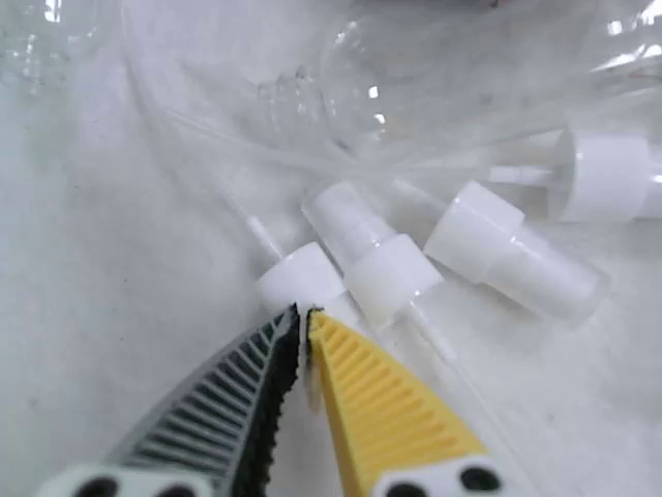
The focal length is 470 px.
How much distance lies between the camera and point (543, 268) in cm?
12.4

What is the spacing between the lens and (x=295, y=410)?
0.466ft

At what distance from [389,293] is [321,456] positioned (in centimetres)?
5.5

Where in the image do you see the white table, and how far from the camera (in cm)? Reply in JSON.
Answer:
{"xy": [94, 269], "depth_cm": 16.8}

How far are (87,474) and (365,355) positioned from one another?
2.39 inches

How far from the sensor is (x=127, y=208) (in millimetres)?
168

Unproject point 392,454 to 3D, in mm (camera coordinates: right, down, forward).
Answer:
(11, 37, 84)

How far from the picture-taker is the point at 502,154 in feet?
0.455

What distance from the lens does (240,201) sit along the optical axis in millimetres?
157

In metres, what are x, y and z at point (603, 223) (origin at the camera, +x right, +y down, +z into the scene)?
(0.076, -0.007, 0.130)

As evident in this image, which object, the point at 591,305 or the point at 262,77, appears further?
the point at 262,77

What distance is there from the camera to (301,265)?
13.8 cm

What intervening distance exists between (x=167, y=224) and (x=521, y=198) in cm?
11.6

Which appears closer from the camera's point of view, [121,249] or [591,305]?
[591,305]

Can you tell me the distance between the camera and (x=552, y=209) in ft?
0.437

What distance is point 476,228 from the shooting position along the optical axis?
0.126 metres

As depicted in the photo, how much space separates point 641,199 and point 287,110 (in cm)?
10.7
